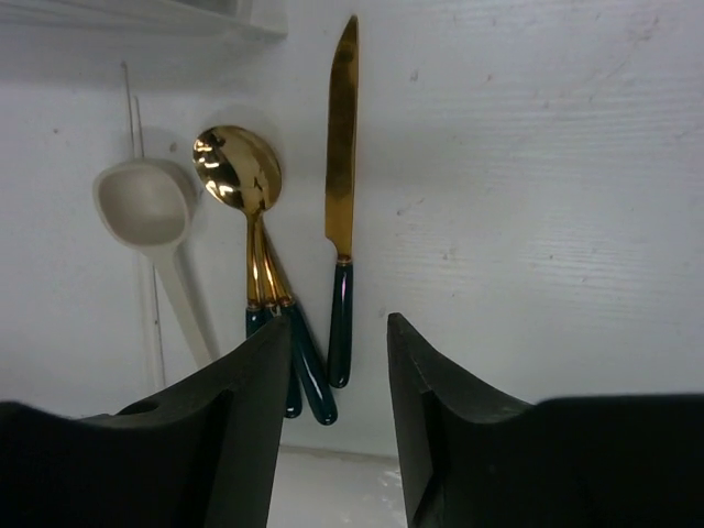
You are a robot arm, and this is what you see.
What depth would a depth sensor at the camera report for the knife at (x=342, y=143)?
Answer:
~211mm
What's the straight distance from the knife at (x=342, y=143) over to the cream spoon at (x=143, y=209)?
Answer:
~115mm
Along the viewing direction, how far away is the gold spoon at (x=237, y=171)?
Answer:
~209mm
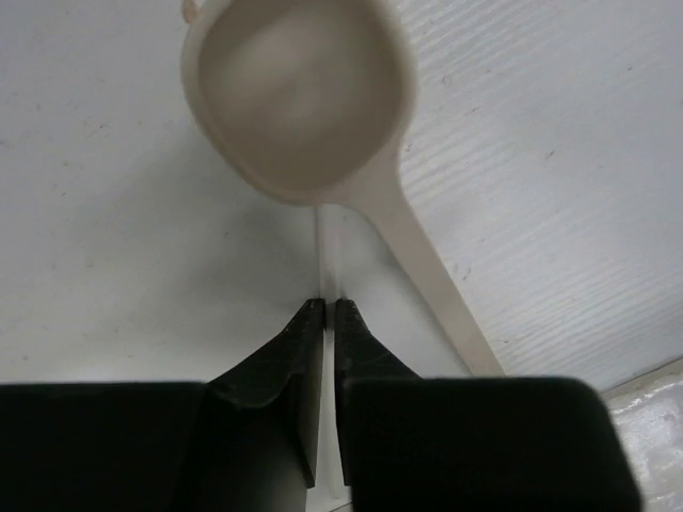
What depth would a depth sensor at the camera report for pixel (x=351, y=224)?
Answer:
~135mm
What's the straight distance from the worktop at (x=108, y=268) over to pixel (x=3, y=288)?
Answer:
~36mm
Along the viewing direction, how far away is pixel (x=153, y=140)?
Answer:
~117mm
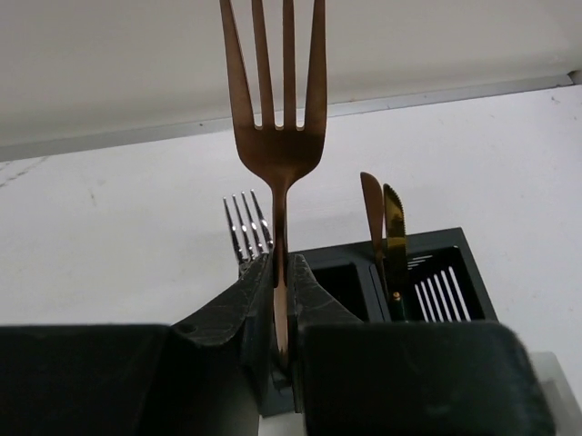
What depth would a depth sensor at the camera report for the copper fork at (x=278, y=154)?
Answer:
~125mm
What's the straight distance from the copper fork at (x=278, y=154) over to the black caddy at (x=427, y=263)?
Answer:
~231mm
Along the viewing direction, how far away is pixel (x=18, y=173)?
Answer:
~394mm
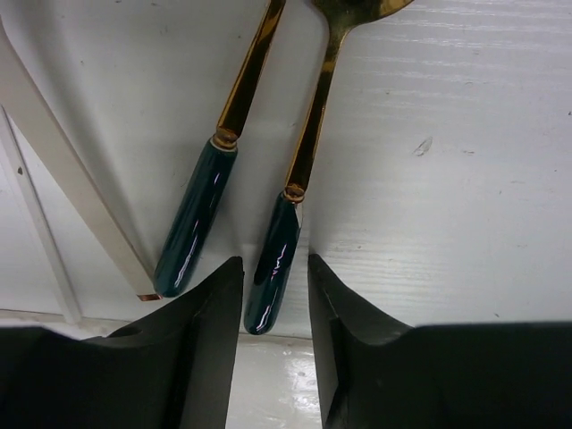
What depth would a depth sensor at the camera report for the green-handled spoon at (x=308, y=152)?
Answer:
~115mm
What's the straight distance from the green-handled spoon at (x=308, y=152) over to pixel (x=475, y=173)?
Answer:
~56mm
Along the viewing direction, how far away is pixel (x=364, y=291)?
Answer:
~158mm
